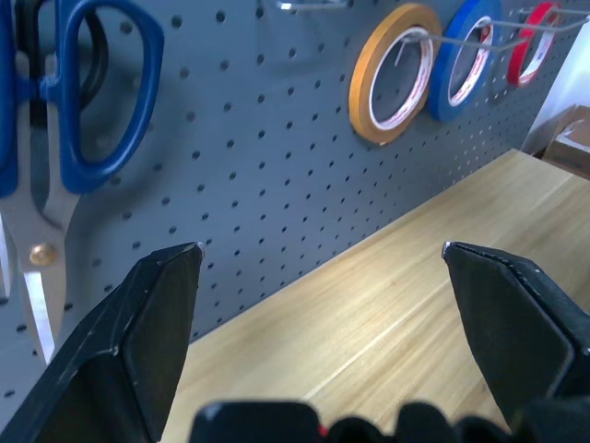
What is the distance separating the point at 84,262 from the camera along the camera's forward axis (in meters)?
0.210

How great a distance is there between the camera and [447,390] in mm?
301

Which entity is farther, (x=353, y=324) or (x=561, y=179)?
(x=561, y=179)

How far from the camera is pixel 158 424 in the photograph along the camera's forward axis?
7.3 centimetres

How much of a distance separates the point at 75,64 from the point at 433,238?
1.319ft

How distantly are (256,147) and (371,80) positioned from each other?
4.05 inches

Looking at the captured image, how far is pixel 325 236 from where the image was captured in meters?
0.369

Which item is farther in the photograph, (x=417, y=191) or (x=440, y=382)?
(x=417, y=191)

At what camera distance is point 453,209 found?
480 millimetres

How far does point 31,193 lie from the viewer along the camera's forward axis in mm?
147

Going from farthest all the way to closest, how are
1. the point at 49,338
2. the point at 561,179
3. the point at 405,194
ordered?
the point at 561,179
the point at 405,194
the point at 49,338

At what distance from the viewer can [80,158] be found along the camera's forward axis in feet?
0.456

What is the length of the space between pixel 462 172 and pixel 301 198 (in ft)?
1.049

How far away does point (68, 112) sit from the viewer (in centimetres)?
12.9

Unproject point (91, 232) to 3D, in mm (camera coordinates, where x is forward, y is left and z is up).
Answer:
(202, 113, -4)

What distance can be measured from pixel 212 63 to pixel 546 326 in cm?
18.9

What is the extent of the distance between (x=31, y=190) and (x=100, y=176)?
29mm

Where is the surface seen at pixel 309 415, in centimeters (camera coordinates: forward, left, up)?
(4.7, -0.2, -2.5)

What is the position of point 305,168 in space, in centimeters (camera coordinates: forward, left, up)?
(29.0, -0.9, 4.4)

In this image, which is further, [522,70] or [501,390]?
[522,70]

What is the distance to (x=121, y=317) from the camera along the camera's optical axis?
2.60 inches

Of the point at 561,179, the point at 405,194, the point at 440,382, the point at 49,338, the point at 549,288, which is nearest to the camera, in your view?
the point at 549,288

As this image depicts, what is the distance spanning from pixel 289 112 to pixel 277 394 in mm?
218
